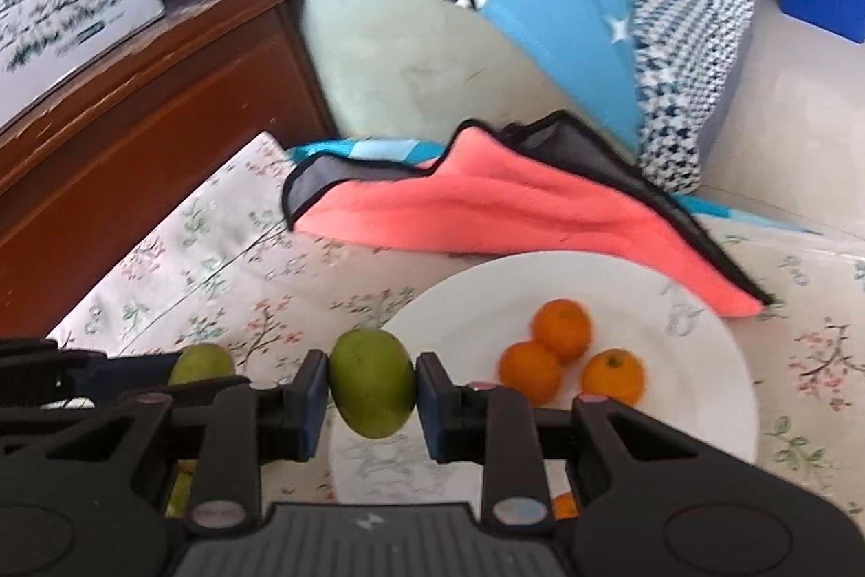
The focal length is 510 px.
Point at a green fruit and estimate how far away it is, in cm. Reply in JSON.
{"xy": [373, 383], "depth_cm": 13.0}
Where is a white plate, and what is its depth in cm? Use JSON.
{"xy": [472, 315], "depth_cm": 27.7}
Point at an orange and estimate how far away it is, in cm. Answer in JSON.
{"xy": [530, 368], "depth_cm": 21.6}
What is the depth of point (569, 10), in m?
0.288
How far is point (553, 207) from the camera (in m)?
0.300
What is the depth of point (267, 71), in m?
0.459
